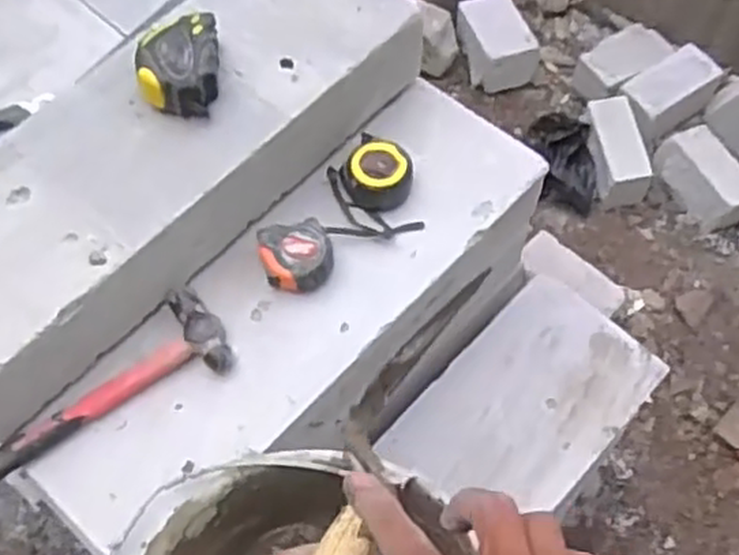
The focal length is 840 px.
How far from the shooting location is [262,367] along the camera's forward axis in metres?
0.766

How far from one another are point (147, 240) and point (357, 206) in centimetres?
21.3

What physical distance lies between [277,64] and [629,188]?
0.895m

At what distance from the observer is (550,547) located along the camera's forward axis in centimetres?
39.9

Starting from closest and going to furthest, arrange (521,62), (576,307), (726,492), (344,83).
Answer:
(344,83) < (576,307) < (726,492) < (521,62)

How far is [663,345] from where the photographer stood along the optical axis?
1.397 meters

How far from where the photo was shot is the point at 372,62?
0.796m

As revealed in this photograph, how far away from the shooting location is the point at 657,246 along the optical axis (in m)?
1.489

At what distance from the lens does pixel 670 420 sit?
1380 mm

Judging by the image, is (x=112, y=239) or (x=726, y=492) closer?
(x=112, y=239)

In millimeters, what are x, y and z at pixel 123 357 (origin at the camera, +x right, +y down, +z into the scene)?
(-226, 74, 760)

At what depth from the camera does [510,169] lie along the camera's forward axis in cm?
84.4

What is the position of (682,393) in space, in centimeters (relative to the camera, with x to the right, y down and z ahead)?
(51.1, 19.0, 138.8)

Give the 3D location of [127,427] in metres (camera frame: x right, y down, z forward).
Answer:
(-0.216, 0.134, 0.739)

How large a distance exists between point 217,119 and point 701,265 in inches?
40.05

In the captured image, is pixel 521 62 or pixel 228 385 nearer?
pixel 228 385

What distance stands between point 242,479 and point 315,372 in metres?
0.116

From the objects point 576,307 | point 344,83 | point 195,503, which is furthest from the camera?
point 576,307

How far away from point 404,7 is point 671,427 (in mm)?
881

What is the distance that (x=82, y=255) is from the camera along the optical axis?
701 millimetres

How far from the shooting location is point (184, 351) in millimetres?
764

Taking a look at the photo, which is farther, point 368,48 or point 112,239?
point 368,48

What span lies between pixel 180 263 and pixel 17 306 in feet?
0.504
